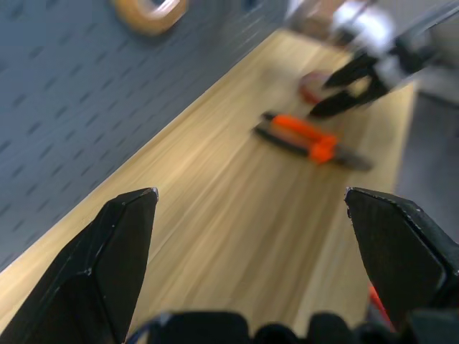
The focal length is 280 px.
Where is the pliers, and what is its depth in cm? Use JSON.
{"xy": [294, 134], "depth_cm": 39.1}
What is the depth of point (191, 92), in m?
0.381
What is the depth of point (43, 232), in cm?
24.9
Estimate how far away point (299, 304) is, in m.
0.254
